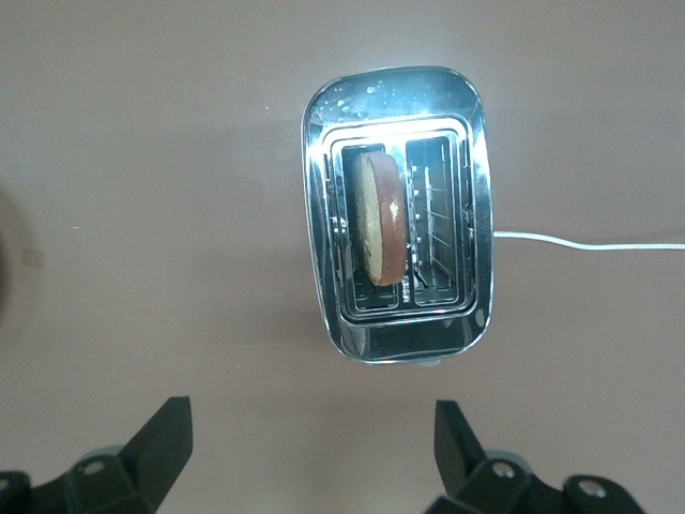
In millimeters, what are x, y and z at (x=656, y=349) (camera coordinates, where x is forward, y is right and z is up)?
(554, 421, -123)

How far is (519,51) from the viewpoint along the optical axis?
49.0 centimetres

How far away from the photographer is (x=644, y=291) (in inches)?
21.26

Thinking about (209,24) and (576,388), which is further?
(576,388)

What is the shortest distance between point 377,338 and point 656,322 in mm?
429

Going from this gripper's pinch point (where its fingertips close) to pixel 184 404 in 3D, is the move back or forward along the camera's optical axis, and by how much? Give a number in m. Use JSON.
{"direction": "back", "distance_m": 0.020}

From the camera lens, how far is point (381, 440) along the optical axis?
0.582 meters

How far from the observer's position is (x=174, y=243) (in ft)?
1.754

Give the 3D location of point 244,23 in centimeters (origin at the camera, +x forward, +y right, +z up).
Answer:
(48.8, -11.9, 28.0)

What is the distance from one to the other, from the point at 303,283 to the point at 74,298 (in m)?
0.308

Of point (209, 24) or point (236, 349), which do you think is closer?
point (209, 24)

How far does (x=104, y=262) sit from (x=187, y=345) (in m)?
0.153

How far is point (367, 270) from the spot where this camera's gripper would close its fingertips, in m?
0.201

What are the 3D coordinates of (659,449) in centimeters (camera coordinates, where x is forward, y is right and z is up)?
(58.0, 44.4, -26.9)

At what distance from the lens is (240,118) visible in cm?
50.7

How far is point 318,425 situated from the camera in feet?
1.898

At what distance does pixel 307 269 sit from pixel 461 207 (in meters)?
0.247

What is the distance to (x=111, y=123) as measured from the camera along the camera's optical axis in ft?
1.670

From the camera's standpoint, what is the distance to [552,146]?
0.509 metres

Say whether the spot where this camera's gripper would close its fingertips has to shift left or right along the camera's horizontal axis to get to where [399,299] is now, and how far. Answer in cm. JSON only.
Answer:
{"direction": "right", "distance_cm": 5.8}

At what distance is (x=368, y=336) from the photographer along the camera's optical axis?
0.363 m

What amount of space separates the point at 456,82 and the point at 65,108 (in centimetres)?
47.2

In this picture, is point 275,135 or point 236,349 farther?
point 236,349

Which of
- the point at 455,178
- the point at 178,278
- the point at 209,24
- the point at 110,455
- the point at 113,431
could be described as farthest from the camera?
the point at 113,431

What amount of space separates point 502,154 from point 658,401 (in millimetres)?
407

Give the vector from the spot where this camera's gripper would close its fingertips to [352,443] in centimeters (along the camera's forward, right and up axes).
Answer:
(41.9, 2.1, -20.2)

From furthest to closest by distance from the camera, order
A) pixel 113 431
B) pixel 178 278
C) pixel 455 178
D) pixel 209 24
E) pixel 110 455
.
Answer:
1. pixel 113 431
2. pixel 178 278
3. pixel 209 24
4. pixel 455 178
5. pixel 110 455
